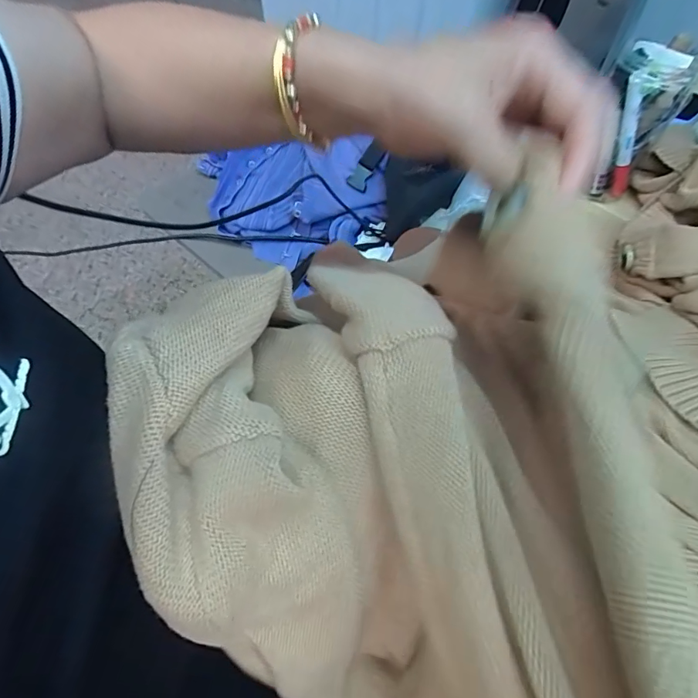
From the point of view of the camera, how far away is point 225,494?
179 mm

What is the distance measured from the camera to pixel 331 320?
27.5cm

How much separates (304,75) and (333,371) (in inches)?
6.06

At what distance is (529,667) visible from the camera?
0.506 ft

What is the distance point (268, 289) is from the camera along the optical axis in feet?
0.786

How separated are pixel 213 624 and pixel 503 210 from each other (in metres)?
0.222

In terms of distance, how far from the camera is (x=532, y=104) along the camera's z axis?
0.198m

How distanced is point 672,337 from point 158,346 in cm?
38.4

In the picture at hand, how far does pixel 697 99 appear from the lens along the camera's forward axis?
0.636 meters

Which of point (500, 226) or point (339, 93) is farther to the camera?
point (339, 93)

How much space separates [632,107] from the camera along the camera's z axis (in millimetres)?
471

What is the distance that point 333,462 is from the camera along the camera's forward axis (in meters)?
0.206

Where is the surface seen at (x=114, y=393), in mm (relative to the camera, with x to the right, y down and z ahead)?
(-104, 20, 197)

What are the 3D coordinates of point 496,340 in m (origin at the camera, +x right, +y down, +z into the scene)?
(0.085, -0.005, 0.257)

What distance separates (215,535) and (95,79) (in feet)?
0.905

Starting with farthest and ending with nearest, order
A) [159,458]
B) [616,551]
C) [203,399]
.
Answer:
1. [203,399]
2. [159,458]
3. [616,551]

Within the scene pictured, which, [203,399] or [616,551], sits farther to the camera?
[203,399]

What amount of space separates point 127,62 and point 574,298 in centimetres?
28.3

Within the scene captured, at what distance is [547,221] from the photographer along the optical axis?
0.194 meters

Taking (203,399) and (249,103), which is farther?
(249,103)

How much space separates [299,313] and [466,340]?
10.3 cm

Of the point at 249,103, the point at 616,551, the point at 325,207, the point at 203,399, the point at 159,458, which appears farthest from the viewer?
the point at 325,207

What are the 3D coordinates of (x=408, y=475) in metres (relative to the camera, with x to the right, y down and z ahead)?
(0.026, 0.055, 0.192)
